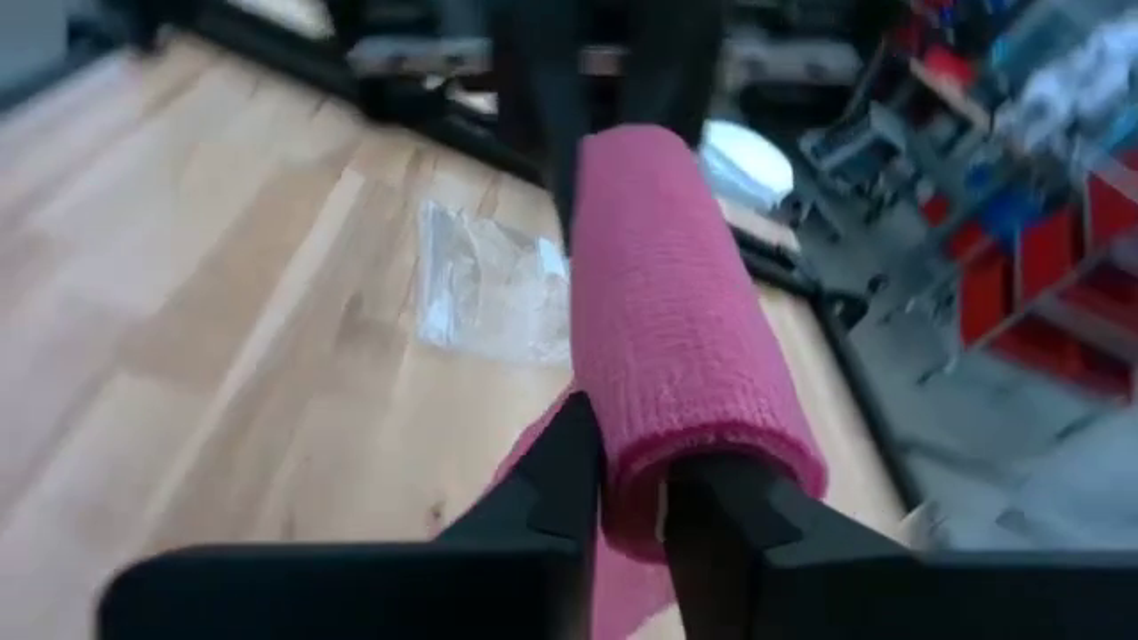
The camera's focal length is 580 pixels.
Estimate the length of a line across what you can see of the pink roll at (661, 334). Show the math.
True size ≈ 3.5 cm
Endpoints: (574, 367), (754, 299)
Size in pixels = √((754 - 574)² + (367 - 299)²) = 192 px
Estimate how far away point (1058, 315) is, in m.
2.41
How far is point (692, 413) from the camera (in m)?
0.08
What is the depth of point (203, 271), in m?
0.34
